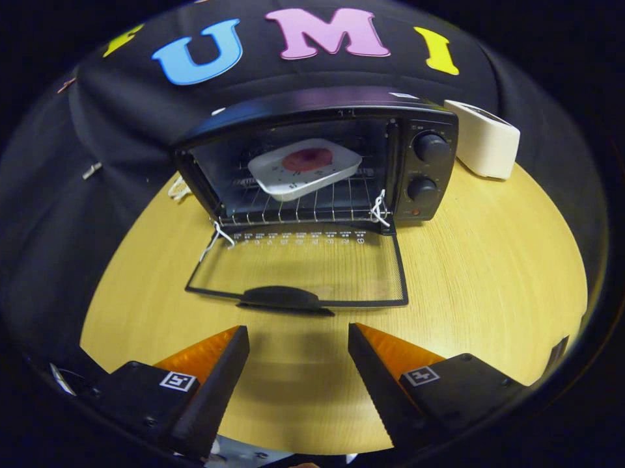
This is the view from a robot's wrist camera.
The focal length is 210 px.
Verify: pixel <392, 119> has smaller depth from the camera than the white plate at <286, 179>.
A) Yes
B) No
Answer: A
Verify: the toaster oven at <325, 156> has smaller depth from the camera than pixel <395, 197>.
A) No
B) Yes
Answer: A
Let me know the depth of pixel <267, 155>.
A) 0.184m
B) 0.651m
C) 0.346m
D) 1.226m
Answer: C
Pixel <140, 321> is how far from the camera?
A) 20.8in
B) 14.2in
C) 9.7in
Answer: C
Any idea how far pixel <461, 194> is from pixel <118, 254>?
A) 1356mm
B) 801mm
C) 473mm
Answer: B
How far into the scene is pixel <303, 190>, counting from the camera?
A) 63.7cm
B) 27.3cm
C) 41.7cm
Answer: B
